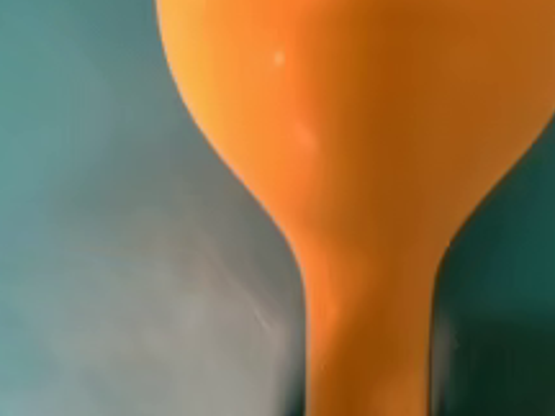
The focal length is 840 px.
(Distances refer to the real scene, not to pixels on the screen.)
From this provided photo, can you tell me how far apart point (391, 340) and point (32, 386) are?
4.6cm

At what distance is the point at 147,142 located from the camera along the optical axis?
0.082m

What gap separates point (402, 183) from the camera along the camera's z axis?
0.225ft

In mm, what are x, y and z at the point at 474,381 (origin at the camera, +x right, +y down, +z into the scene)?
(22, 19, 89)

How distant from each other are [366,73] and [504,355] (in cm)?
3.9

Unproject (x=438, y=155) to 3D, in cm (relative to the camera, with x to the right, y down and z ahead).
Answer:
(1.3, -0.4, 6.7)

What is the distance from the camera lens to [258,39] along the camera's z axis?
0.066m

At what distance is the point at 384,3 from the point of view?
0.204 ft

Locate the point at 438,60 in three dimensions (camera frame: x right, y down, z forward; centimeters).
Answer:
(1.3, -1.1, 6.4)

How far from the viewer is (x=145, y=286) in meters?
0.090

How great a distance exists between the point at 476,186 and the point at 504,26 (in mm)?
14

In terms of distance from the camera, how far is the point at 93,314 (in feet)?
0.305

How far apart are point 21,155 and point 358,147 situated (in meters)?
0.037

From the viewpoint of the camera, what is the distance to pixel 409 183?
6.9 cm

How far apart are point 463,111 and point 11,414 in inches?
2.66

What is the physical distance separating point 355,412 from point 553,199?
0.092 ft

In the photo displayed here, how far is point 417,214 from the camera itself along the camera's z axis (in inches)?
2.77

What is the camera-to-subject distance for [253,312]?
0.289ft
